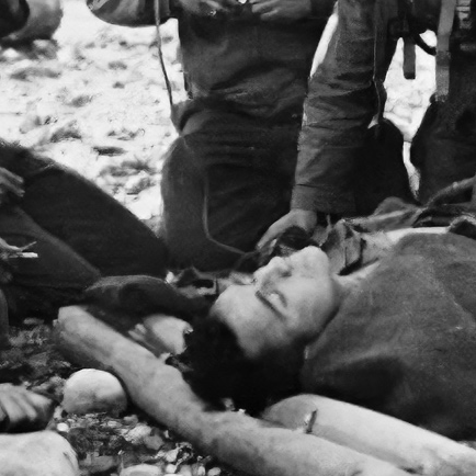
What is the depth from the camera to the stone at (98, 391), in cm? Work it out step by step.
Edge pixels: (60, 403), (128, 402)
Physical size parallel to the image plane ≈ 17.2 cm
Apparent size = √((128 - 60)² + (403 - 402)²) = 68 px
Focal length ≈ 1530 px
Distance from the camera = focal length · physical size / apparent size = 1530 · 17.2 / 68 = 387.0 cm
